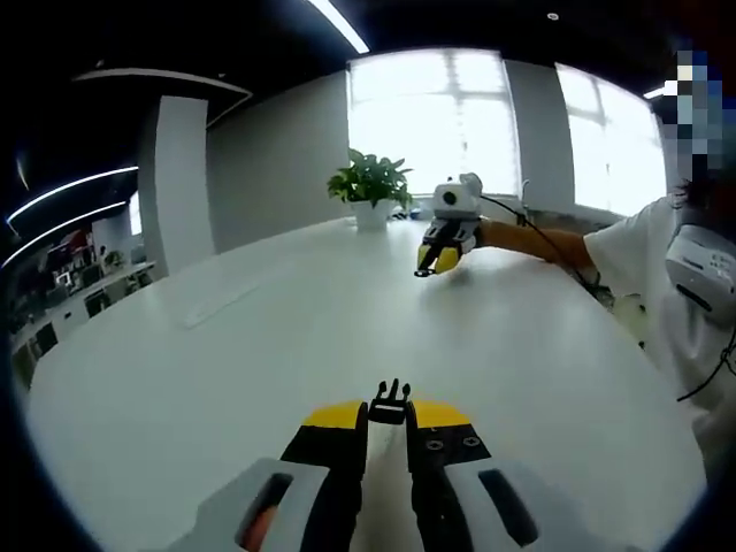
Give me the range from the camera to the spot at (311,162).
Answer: around 2321 mm
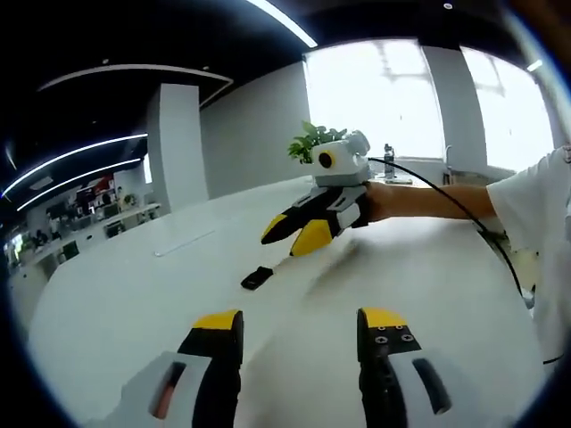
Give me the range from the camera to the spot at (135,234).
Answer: around 510 mm
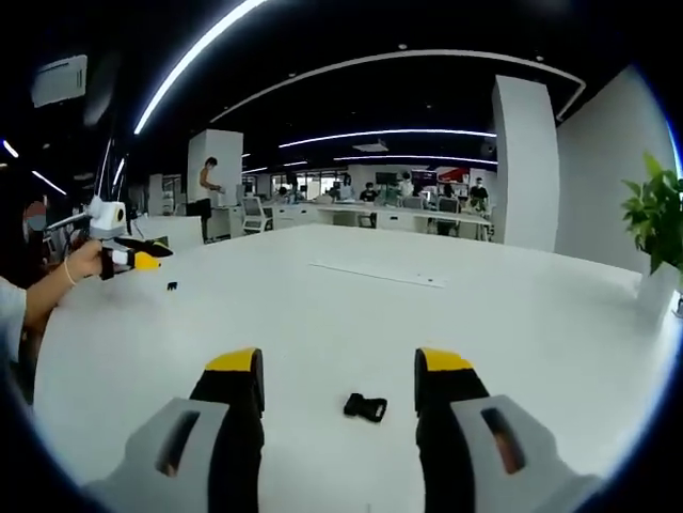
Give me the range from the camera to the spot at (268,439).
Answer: around 110 mm
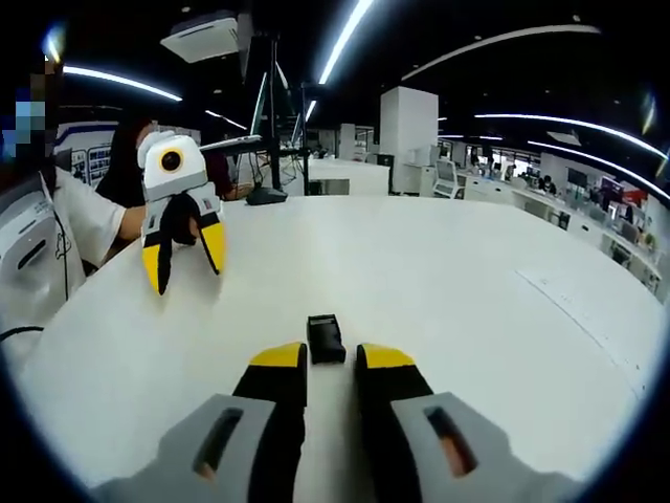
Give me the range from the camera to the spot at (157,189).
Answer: around 181 mm
